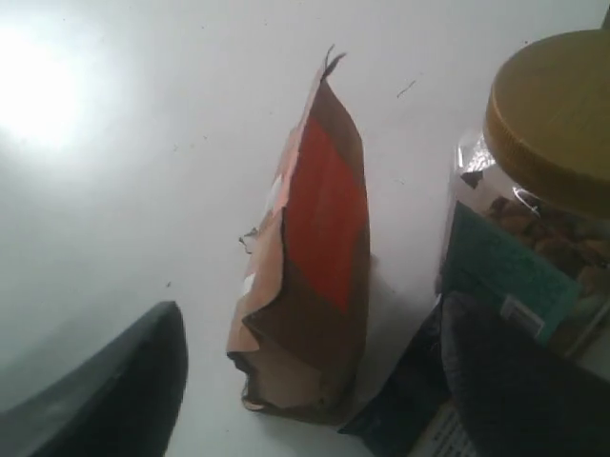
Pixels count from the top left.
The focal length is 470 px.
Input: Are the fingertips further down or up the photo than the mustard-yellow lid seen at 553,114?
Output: In the photo, the fingertips appear further down.
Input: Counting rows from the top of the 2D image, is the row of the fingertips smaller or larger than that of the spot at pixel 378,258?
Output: The row number is larger for the fingertips.
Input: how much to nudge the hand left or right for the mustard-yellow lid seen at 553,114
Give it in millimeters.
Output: Around 93 millimeters to the right.
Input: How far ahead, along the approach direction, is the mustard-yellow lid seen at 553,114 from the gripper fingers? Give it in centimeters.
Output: 7.6 centimeters along the approach axis.
